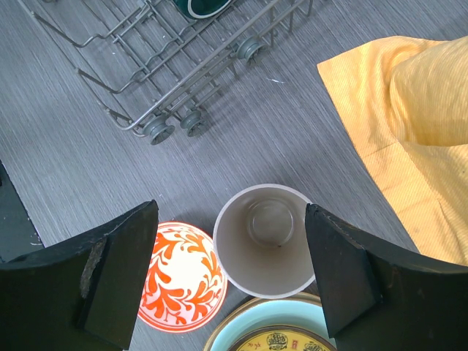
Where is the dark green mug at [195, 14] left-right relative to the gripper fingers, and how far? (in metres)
0.044 to the left
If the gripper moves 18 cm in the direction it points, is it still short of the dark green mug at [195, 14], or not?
Yes.
